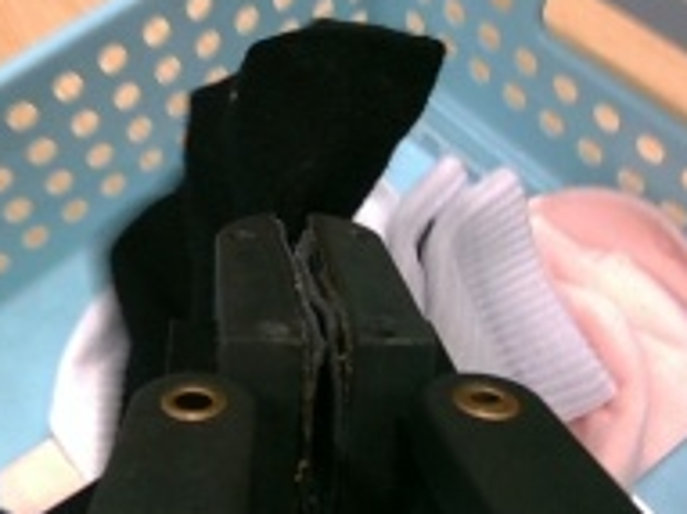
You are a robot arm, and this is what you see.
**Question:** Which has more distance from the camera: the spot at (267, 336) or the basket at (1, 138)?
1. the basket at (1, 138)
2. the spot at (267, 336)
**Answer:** 1

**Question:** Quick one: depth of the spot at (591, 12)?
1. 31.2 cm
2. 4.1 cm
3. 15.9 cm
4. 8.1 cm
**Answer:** 1

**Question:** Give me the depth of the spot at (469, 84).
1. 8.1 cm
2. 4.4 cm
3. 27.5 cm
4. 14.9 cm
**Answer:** 3

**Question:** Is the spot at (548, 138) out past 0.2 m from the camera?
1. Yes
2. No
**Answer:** 1

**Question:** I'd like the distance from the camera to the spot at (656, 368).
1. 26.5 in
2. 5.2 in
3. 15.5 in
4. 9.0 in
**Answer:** 4

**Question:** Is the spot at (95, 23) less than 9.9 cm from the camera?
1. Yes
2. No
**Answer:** 2

